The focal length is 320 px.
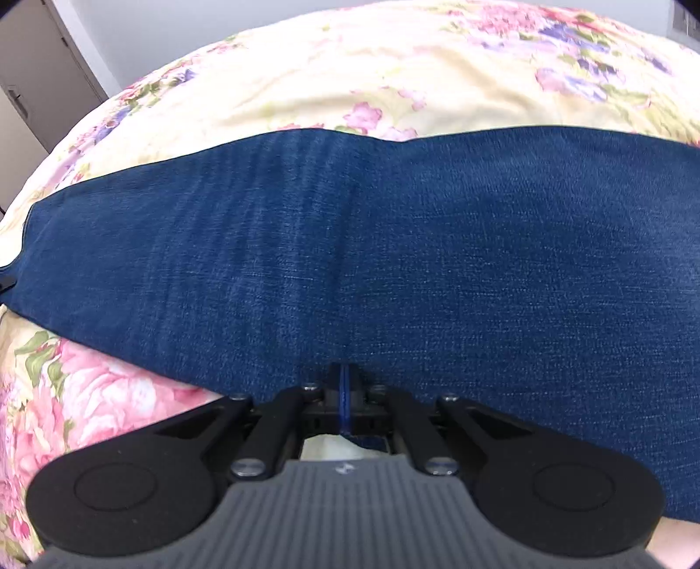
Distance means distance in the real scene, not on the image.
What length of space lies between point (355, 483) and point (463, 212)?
150 mm

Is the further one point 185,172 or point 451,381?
point 185,172

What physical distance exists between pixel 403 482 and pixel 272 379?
10.0 centimetres

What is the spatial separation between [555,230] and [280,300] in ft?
0.481

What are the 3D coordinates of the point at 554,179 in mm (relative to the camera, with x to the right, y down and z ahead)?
(125, -69, 160)

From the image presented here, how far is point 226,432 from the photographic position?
0.232 feet

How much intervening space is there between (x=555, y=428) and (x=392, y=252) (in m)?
0.111

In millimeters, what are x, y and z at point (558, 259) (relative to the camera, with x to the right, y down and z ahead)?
(103, -17, 136)

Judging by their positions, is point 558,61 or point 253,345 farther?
point 558,61

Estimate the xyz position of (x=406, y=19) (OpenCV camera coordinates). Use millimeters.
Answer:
(96, -439, 380)

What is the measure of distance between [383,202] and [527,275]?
0.288 ft

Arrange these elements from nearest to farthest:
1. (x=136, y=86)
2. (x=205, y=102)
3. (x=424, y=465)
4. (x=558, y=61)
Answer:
1. (x=424, y=465)
2. (x=558, y=61)
3. (x=205, y=102)
4. (x=136, y=86)

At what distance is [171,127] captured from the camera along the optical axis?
0.329m

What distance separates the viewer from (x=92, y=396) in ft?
0.529

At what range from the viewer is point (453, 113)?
8.51 inches

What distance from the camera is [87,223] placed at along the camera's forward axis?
0.265m

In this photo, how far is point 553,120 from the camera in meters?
0.189

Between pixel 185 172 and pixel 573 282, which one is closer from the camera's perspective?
pixel 573 282

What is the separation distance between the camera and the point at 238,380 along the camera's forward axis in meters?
0.144

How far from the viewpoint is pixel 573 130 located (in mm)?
173

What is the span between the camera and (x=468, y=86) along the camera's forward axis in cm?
23.0

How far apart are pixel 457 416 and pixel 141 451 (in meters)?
0.076

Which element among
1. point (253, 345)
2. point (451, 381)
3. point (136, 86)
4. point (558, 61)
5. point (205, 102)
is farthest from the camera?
point (136, 86)
